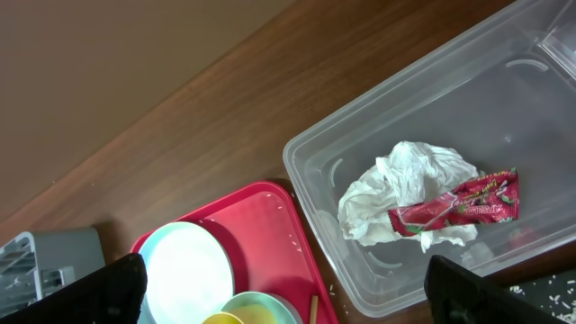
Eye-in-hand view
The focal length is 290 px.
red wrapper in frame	yes
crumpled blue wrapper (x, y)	not in frame
